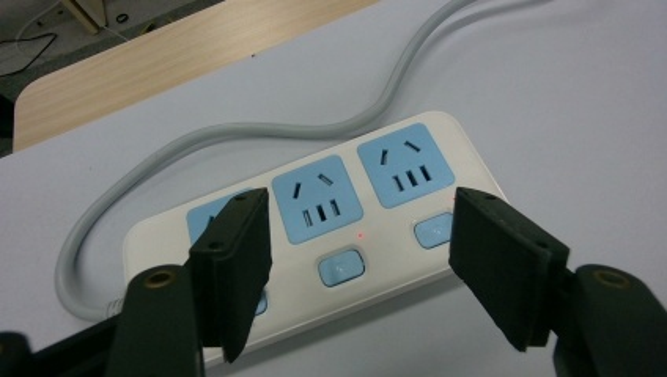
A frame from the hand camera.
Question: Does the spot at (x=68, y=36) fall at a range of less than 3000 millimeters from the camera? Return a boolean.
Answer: True

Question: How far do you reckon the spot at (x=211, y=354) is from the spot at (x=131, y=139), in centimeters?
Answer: 15.9

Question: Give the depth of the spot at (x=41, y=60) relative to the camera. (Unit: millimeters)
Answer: 1357

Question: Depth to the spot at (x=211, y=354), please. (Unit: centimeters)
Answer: 12.3

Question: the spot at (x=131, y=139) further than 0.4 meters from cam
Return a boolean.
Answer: False

